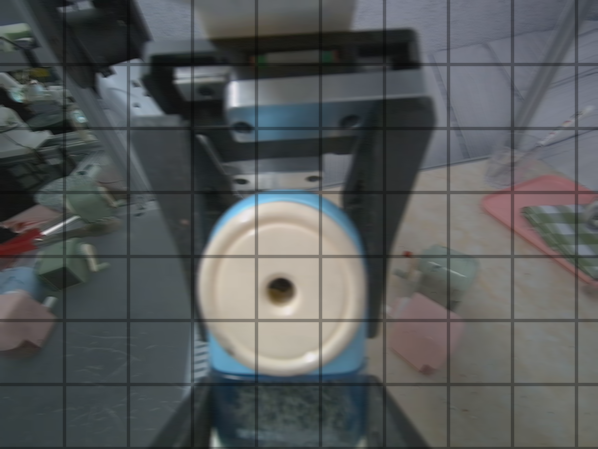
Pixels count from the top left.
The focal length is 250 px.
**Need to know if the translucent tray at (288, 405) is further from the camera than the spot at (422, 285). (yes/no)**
no

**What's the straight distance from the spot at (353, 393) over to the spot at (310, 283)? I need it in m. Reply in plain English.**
The spot at (353, 393) and the spot at (310, 283) are 0.038 m apart.

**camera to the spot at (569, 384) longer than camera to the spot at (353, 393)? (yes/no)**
yes

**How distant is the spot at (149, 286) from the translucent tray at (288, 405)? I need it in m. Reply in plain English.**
Measured in 3D, the distance from the translucent tray at (288, 405) to the spot at (149, 286) is 0.460 m.

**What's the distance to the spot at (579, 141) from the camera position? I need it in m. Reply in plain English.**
The spot at (579, 141) lies at roughly 0.573 m from the camera.

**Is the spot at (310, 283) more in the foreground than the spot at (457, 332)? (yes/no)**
yes

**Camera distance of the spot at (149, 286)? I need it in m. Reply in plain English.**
The camera is separated from the spot at (149, 286) by 0.445 m.

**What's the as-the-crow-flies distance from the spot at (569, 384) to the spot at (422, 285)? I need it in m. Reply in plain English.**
Measured in 3D, the distance from the spot at (569, 384) to the spot at (422, 285) is 0.190 m.

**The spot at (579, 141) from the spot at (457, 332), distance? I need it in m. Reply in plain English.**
The actual distance between the spot at (579, 141) and the spot at (457, 332) is close to 0.586 m.

